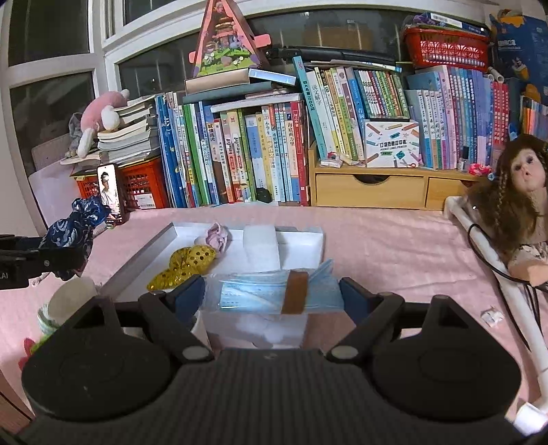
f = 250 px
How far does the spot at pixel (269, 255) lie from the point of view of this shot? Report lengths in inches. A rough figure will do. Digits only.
14

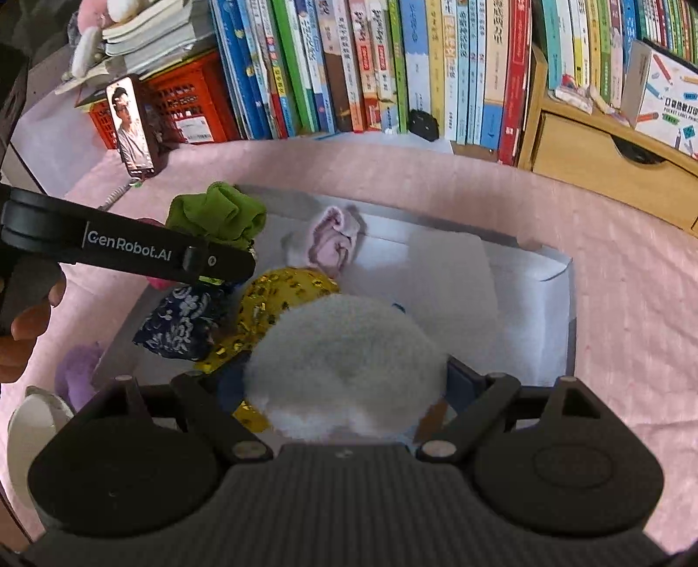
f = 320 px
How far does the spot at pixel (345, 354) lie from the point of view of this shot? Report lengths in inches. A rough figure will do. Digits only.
4

